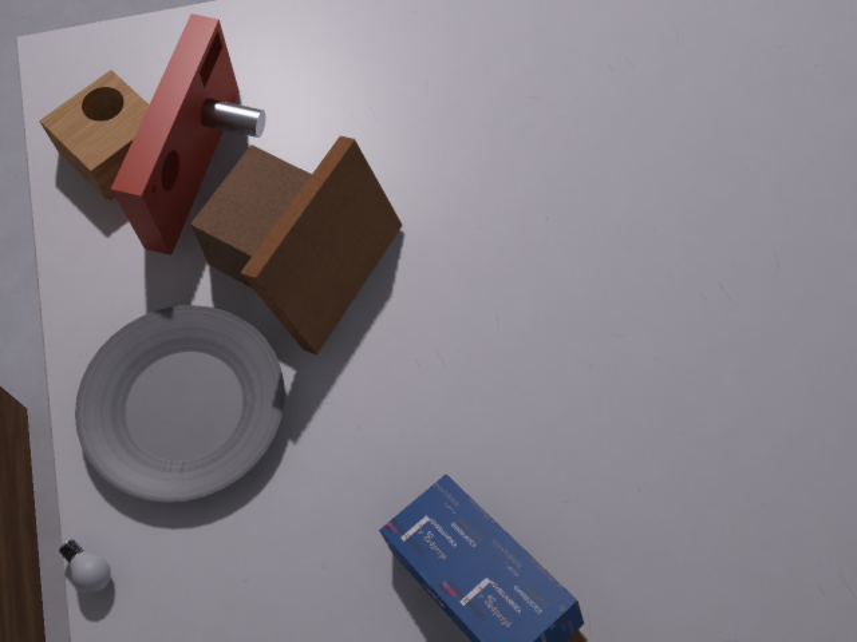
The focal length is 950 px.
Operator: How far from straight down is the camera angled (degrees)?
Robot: 24
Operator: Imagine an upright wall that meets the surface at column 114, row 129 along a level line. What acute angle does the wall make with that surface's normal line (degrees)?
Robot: 0
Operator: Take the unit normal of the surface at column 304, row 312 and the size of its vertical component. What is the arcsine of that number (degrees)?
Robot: 22
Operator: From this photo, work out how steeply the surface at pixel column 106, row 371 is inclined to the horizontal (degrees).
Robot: 21
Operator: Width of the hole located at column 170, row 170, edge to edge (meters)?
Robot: 0.035
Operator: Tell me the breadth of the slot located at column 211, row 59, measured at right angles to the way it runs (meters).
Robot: 0.022
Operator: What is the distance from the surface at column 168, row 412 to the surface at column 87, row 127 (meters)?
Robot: 0.266
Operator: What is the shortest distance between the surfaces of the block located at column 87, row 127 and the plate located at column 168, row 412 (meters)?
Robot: 0.132
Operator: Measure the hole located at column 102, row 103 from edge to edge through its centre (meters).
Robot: 0.037
